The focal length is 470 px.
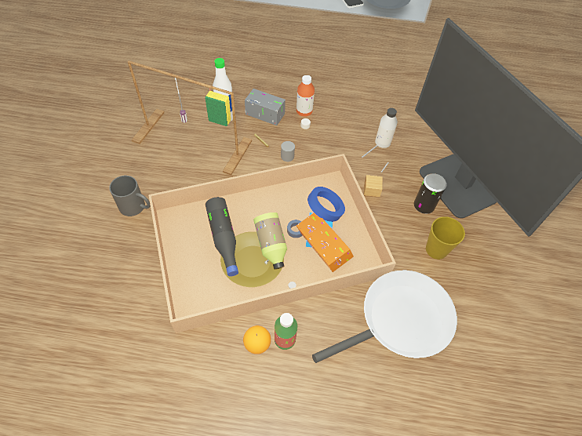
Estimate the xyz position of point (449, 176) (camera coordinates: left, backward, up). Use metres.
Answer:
(-0.511, -1.506, 0.132)

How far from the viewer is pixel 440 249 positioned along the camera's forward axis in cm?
128.9

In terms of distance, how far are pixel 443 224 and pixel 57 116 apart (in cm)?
131.3

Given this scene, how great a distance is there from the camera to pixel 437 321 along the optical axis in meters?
1.237

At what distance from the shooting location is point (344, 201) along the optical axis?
4.740 ft

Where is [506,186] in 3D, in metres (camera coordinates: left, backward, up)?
(-0.598, -1.300, 0.088)

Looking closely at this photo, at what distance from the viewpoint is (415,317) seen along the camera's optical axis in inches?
48.92

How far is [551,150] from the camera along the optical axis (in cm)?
112.1

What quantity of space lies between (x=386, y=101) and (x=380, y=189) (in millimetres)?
439

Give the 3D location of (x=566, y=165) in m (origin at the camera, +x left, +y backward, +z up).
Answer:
(-0.646, -1.098, 0.124)

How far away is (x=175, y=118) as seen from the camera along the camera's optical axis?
63.79 inches

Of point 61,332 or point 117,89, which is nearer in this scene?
point 61,332

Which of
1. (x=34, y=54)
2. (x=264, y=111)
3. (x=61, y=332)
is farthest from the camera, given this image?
(x=34, y=54)

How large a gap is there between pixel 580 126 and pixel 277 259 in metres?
1.224

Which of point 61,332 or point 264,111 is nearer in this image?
point 61,332

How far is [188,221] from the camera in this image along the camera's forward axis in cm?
138.5

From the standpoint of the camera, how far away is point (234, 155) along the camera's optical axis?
152.0 cm

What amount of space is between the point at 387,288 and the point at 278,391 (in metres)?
0.406

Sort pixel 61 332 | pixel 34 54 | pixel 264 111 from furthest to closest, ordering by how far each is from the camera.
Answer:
pixel 34 54 > pixel 264 111 > pixel 61 332

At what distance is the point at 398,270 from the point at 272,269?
34.5 centimetres

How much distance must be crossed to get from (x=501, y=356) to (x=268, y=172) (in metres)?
0.811

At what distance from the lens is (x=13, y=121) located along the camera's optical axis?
1.585 metres
